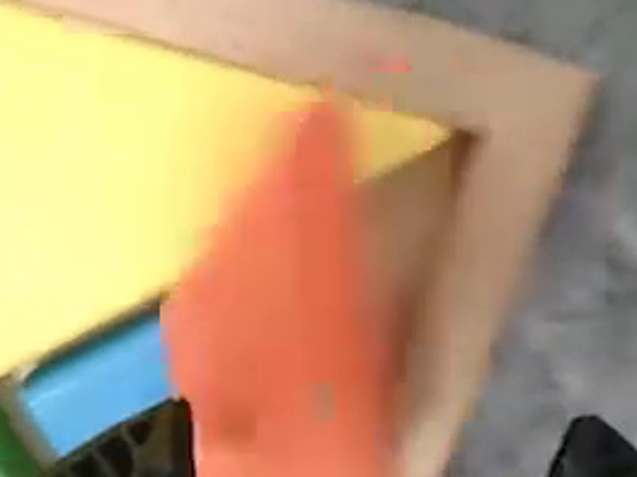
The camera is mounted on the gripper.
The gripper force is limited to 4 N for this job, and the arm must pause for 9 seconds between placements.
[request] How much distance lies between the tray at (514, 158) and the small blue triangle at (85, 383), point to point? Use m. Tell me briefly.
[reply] roughly 0.059 m
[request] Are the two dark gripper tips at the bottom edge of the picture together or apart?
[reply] Apart
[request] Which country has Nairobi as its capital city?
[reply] Nairobi is the capital city of Kenya.
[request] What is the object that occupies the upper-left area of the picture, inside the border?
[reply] A flat yellow piece
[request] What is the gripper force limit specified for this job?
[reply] The gripper force limit is 4 N.
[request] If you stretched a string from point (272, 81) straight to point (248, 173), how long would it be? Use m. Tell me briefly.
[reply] Best guess: 0.011 m.
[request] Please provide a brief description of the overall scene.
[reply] A light wooden frame or tray holding flat, brightly coloured pieces rests on a mottled grey surface. Yellow, blue and green pieces are visible, and a blurred red-orange piece appears in the foreground. Dark gripper tips are visible along the bottom edge.
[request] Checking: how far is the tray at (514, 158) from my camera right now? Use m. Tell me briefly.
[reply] 0.126 m.
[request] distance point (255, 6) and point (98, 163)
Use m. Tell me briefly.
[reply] It comes to 0.026 m.
